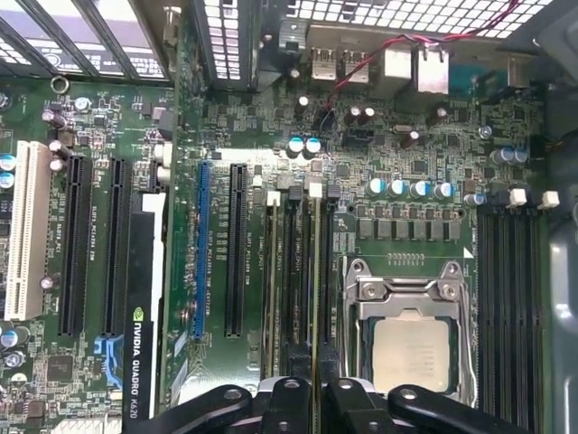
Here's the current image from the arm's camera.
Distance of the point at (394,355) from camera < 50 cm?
yep
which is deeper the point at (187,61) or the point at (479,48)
the point at (479,48)
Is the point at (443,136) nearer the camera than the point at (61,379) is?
nope
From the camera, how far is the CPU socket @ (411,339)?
19.3 cm
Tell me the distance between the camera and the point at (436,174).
20.8 cm
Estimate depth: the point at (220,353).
18.8 cm
